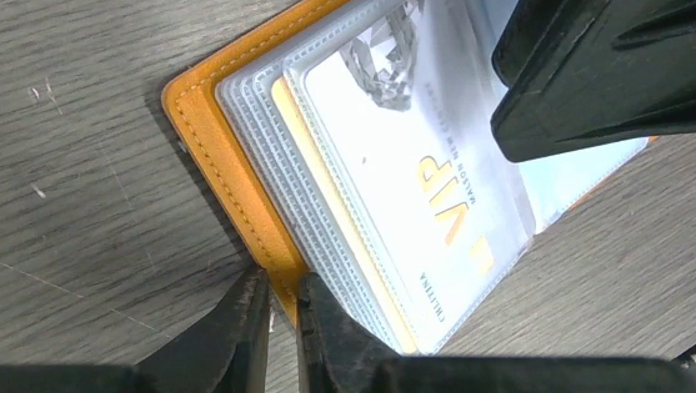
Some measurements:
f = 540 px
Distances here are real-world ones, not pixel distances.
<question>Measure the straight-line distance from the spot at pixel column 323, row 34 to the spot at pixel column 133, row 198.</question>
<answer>60 mm</answer>
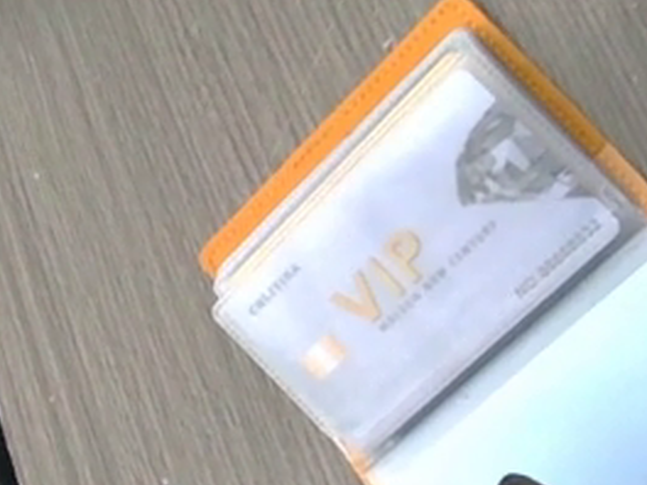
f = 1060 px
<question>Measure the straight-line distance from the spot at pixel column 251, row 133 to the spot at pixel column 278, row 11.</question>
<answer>36 mm</answer>
